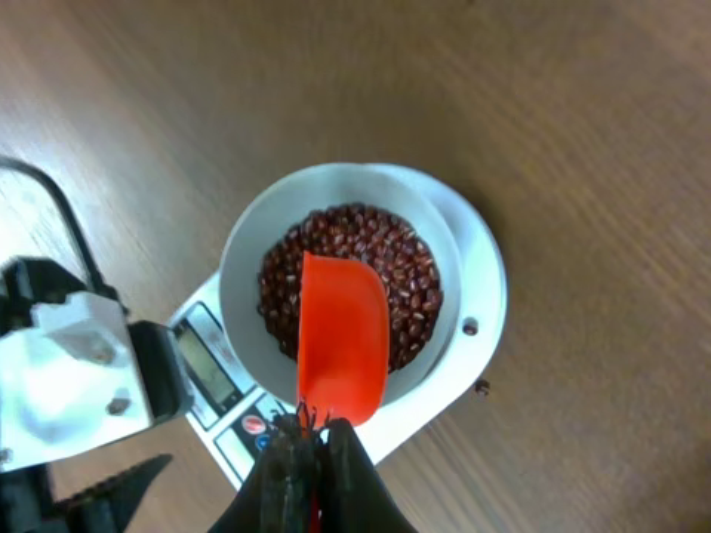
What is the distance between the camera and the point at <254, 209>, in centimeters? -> About 23.8cm from the camera.
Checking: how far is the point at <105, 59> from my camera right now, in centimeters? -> Maybe 37.0cm.
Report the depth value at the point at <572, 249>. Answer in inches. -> I'd say 11.5in.
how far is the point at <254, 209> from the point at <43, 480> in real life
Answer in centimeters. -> Around 15.0cm.
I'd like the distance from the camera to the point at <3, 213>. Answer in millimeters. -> Somewhere near 375mm.
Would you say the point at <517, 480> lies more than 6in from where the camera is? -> yes
